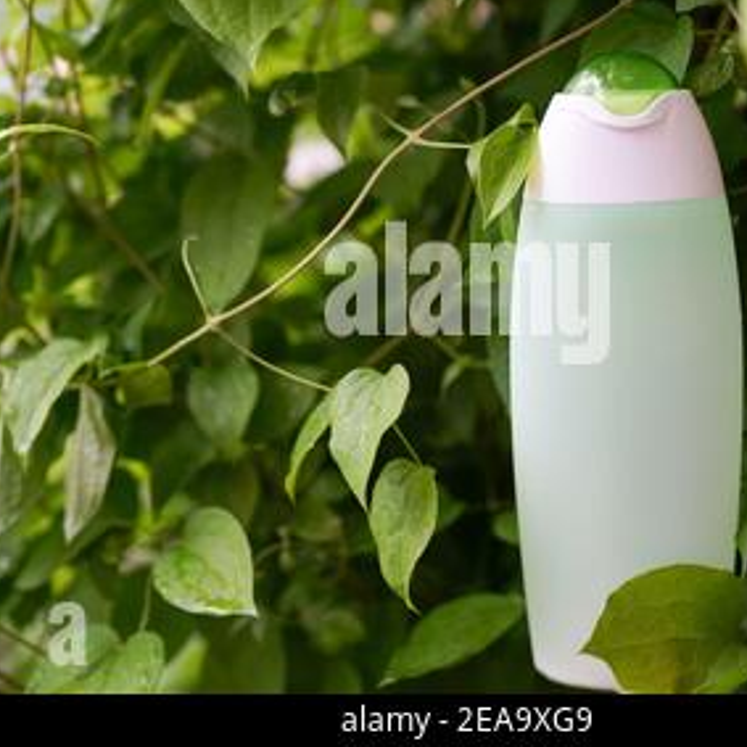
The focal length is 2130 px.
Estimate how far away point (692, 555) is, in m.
0.670
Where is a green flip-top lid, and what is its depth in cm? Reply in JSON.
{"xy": [624, 80], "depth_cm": 64.7}
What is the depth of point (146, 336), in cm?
78.9
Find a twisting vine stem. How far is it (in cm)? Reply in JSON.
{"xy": [397, 151], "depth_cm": 68.3}
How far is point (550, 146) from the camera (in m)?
0.653
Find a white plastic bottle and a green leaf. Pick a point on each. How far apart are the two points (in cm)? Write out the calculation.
White plastic bottle: at (648, 370), depth ~ 65.3 cm
Green leaf: at (674, 632), depth ~ 66.9 cm
Gap across the image ~ 8.3 cm
Depth gap = 66.9 - 65.3 = 1.6 cm
Straight-line distance = sqrt(gap across the image**2 + depth gap**2) = sqrt(8.3**2 + 1.6**2) = 8.5 cm
